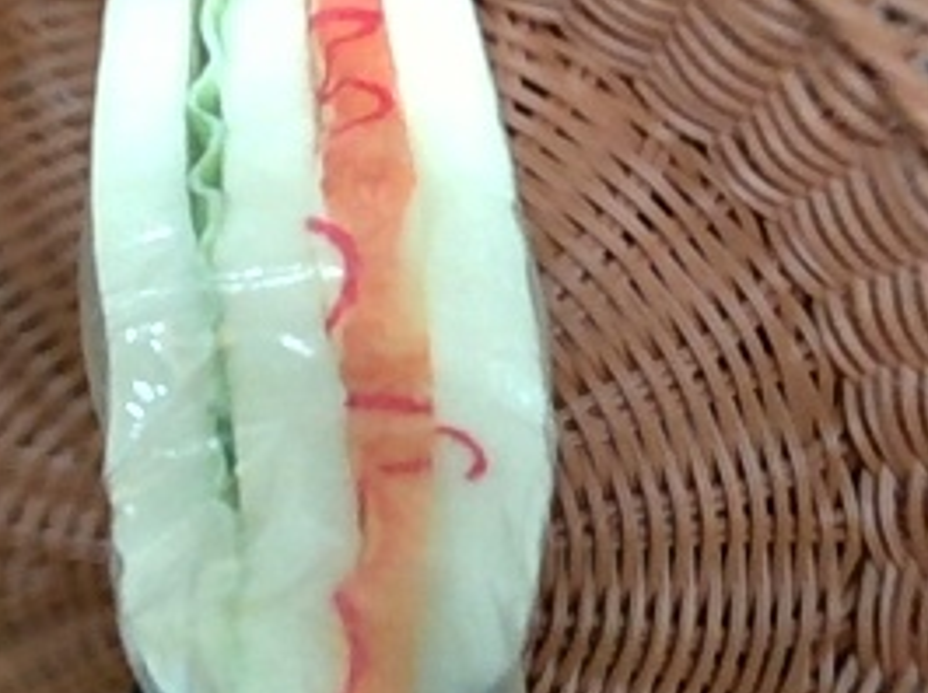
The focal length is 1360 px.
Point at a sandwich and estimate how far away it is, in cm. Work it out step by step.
Position in the image: (323, 442)
Edges: (111, 497), (554, 460)
Size in pixels = sqrt((554 - 111)^2 + (497 - 460)^2) = 445 px
Real size: about 4.5 cm
Depth = focal length * real size / size in pixels = 1360 * 4.5 / 445 = 13.8 cm
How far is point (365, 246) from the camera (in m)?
0.144
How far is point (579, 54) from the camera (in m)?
0.242
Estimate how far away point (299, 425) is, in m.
0.137
